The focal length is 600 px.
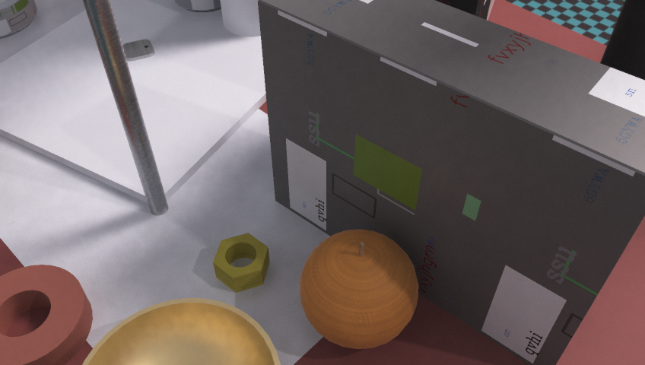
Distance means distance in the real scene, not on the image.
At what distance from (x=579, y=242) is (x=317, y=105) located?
15.7 cm

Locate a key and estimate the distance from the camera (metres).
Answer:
(138, 49), 0.561 metres

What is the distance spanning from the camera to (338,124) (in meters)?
0.34

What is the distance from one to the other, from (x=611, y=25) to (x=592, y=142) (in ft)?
7.68

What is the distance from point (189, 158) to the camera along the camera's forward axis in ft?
1.52

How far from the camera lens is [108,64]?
33.8 cm

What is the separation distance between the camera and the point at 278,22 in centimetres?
32.3

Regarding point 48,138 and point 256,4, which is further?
point 256,4

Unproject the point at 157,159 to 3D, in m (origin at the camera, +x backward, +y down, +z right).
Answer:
(-0.463, -0.018, -0.128)

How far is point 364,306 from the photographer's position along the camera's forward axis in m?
0.32

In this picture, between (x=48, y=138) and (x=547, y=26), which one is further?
(x=547, y=26)

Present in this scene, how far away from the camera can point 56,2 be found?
0.64 metres

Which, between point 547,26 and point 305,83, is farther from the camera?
point 547,26

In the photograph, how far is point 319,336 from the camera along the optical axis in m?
0.37

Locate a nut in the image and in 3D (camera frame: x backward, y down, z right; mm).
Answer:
[239,251], at (-401, 46, -56)

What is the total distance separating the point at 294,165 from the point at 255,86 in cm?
15.5

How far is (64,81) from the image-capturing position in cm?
53.2

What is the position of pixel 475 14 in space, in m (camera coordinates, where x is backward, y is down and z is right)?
(-0.378, -0.107, 0.097)

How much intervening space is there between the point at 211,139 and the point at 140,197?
7.5cm
